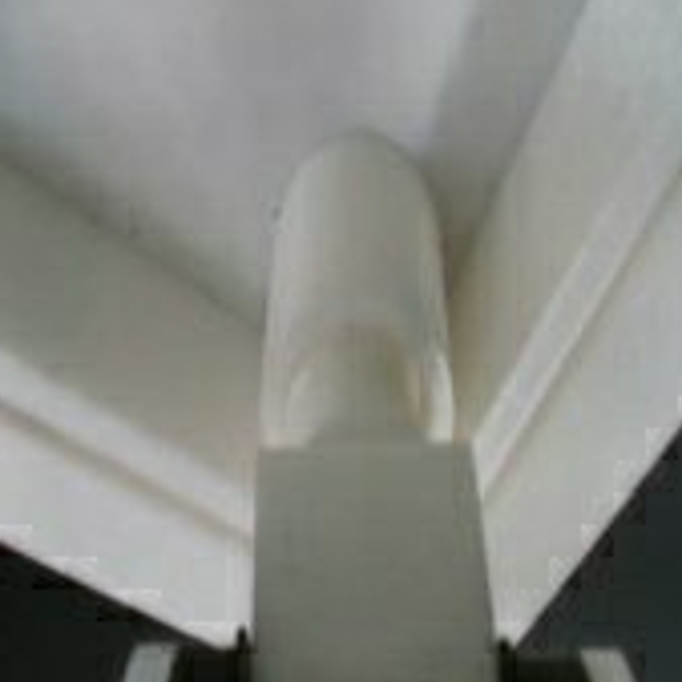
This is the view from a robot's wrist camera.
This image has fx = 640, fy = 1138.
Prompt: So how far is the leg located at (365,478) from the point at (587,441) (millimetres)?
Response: About 51 mm, straight-line.

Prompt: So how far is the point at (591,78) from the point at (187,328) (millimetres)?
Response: About 78 mm, straight-line.

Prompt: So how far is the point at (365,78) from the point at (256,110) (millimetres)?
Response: About 20 mm, straight-line.

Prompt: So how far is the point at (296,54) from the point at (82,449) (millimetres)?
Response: About 55 mm, straight-line.

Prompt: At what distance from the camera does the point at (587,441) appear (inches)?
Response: It's 4.3 in away.

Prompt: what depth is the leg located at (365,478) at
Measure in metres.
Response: Looks like 0.076 m.

